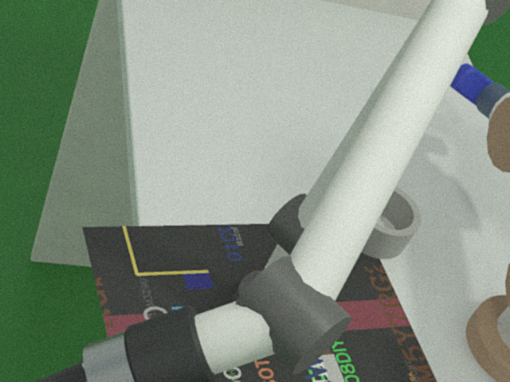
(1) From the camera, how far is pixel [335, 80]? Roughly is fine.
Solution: 150 centimetres
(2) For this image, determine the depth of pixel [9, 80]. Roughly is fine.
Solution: 242 centimetres
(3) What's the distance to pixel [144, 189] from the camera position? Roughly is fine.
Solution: 120 centimetres
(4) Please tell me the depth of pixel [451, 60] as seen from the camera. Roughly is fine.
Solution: 79 centimetres
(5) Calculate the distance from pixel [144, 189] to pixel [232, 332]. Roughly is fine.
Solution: 53 centimetres
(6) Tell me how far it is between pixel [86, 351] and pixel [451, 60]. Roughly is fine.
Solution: 38 centimetres
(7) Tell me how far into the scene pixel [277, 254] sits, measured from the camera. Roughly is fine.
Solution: 104 centimetres
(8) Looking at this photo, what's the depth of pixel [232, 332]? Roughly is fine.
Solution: 70 centimetres
